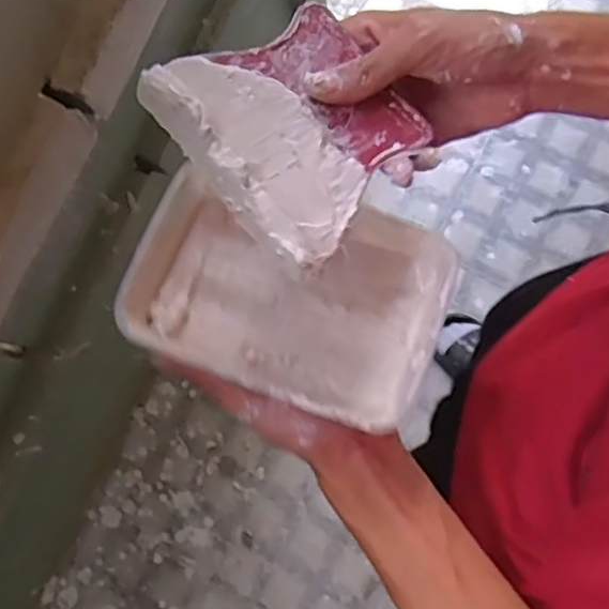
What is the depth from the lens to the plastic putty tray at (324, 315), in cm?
39.5
